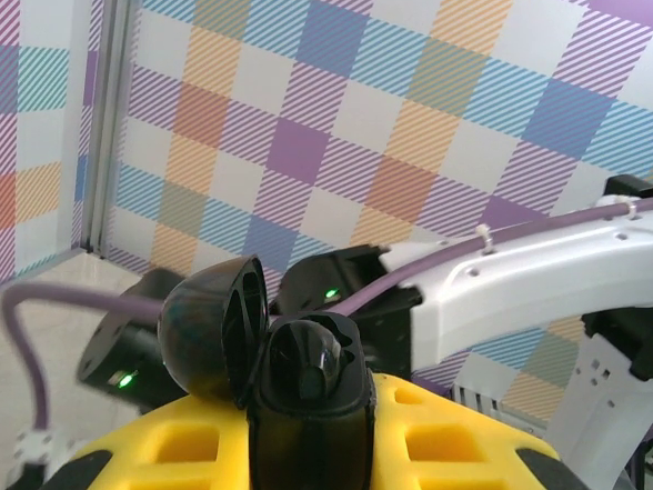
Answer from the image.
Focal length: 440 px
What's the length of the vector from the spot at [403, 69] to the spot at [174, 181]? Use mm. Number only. 434
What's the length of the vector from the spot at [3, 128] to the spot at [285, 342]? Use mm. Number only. 679
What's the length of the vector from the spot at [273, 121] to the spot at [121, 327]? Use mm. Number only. 549
